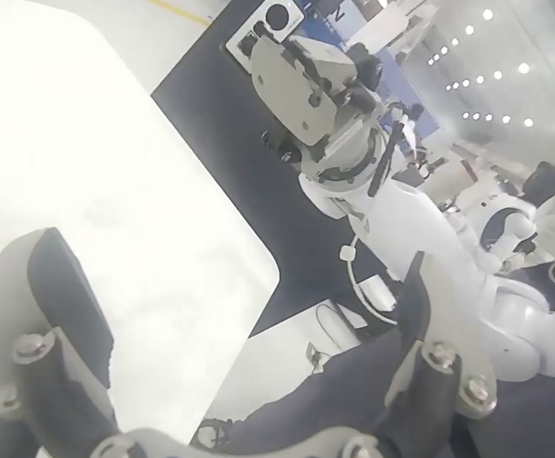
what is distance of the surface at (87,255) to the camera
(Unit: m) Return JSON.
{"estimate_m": 0.332}
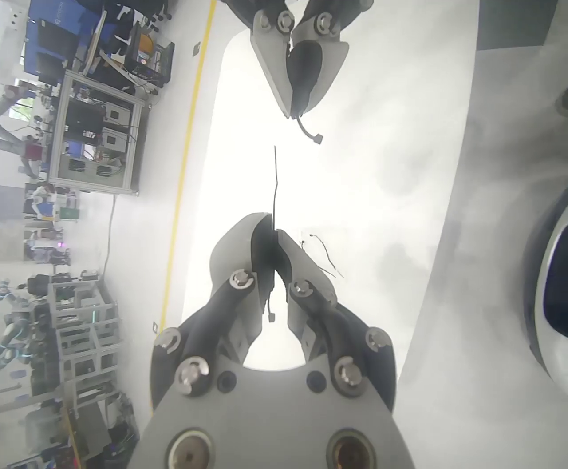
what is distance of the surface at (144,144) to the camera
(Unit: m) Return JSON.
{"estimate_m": 2.798}
